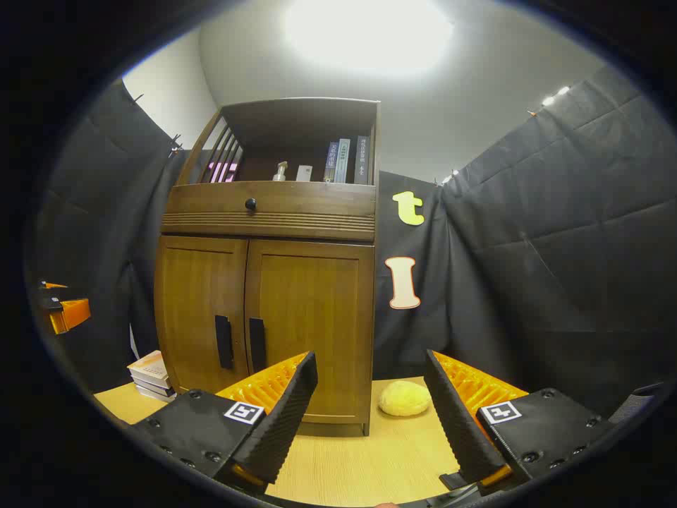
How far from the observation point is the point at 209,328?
44.0 centimetres

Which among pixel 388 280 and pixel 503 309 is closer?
pixel 503 309

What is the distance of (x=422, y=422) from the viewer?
0.501 metres

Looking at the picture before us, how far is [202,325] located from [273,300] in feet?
0.664

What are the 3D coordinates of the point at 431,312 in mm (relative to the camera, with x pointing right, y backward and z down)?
(533, -1203, 392)

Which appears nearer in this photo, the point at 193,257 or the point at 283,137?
the point at 193,257

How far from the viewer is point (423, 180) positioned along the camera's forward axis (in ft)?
5.381

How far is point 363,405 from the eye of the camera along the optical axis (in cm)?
42.4

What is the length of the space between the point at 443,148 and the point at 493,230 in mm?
1063

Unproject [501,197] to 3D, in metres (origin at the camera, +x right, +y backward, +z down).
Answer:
(0.729, -0.816, -0.302)

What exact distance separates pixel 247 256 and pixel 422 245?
113.4 centimetres

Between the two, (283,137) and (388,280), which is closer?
(283,137)

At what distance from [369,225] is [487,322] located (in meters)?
0.825

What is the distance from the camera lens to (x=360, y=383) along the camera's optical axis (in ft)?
1.412

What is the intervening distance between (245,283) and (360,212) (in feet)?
1.006

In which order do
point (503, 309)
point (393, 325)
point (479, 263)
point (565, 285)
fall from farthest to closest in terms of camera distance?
point (393, 325)
point (479, 263)
point (503, 309)
point (565, 285)

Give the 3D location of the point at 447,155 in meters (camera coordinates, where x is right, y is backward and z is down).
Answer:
(0.834, -1.503, -0.904)

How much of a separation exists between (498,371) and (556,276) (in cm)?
54.1

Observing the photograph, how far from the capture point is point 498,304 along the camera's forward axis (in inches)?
30.90

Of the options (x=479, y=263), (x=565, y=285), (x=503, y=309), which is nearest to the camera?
(x=565, y=285)

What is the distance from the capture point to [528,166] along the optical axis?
24.65 inches

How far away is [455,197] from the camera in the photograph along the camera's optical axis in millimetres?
1262

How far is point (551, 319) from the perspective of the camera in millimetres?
464
